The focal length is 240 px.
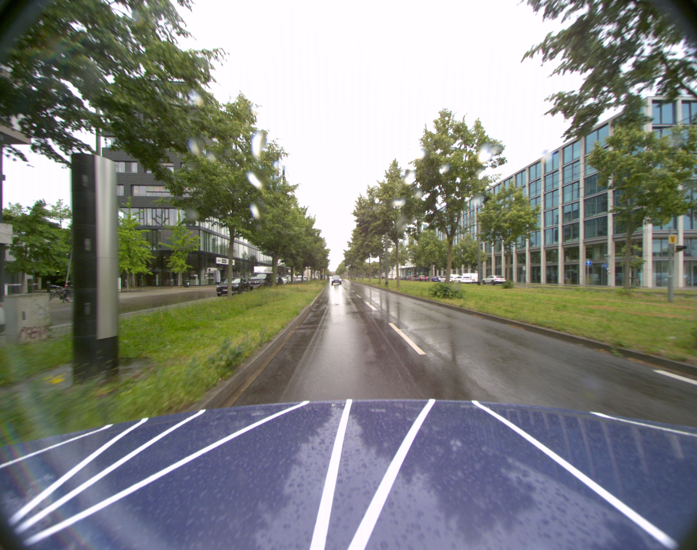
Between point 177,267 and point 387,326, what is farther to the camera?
point 177,267

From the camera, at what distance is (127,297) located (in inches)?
745

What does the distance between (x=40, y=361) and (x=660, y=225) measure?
23323 mm

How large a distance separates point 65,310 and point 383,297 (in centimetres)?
1817

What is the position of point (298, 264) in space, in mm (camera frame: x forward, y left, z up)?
(29416, 6115, 1560)

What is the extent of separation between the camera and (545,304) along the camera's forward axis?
13548 mm

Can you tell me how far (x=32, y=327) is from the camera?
18.0 feet

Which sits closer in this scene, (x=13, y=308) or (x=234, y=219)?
(x=13, y=308)

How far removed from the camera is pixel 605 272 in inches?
1588

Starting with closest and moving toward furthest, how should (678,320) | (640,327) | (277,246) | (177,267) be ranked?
1. (640,327)
2. (678,320)
3. (277,246)
4. (177,267)

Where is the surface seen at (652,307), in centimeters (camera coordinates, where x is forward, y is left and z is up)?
(1297, -1605, -157)

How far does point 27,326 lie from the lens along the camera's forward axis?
5395 millimetres

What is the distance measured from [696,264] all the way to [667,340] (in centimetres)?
4798

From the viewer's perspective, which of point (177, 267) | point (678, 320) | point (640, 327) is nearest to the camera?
point (640, 327)

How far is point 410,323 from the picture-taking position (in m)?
9.00

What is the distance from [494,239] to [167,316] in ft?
89.6

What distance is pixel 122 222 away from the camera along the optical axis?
101 feet

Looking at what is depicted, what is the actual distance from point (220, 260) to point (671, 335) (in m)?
43.4

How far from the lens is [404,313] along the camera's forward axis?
1164 cm

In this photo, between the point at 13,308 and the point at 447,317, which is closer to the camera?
the point at 13,308

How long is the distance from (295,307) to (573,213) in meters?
52.9

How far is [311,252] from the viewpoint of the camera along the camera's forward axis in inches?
1299

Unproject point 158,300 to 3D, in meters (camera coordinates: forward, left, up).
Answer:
(7.70, 6.03, -0.73)
